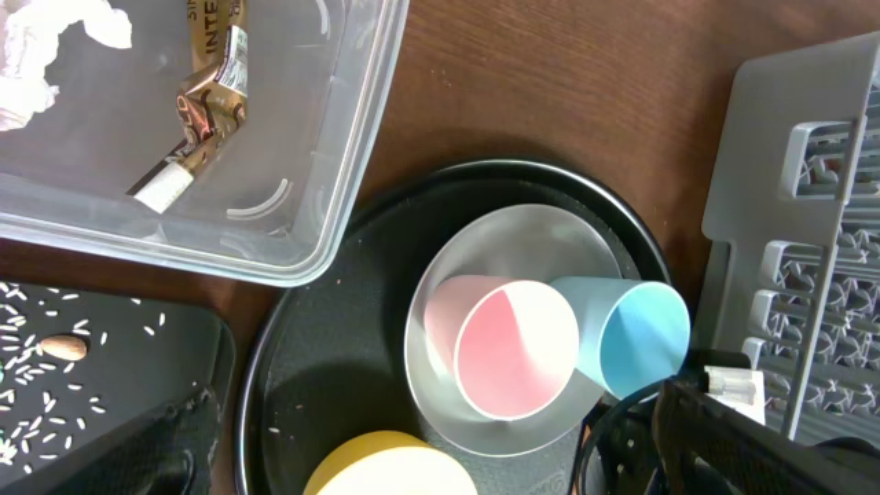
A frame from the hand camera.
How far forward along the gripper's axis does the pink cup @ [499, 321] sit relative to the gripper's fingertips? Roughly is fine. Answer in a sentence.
Projected onto the approach axis, the distance from the fingertips to the pink cup @ [499, 321] comes to 5 inches.
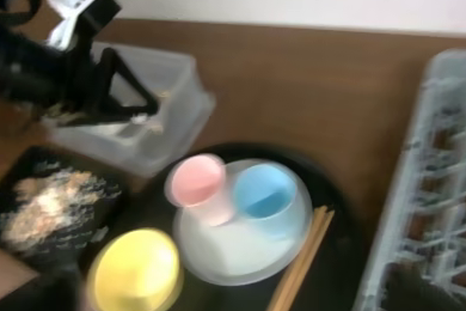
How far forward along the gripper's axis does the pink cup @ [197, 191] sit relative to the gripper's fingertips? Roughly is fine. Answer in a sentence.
Projected onto the approach axis, the distance from the fingertips to the pink cup @ [197, 191] comes to 14 inches.
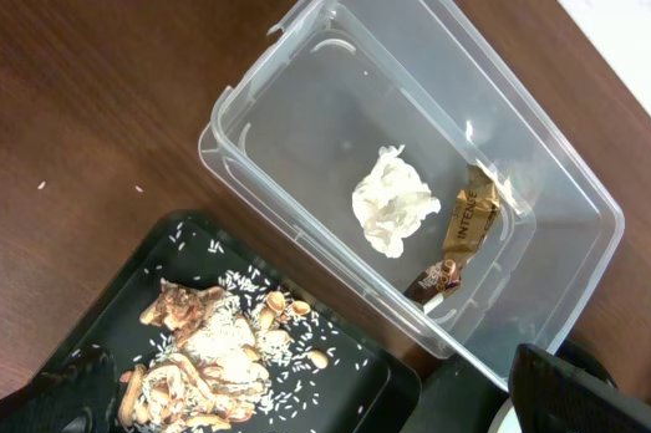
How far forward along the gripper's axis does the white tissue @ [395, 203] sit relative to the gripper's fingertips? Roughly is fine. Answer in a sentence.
Projected onto the approach axis, the distance from the fingertips to the white tissue @ [395, 203] comes to 10 inches.
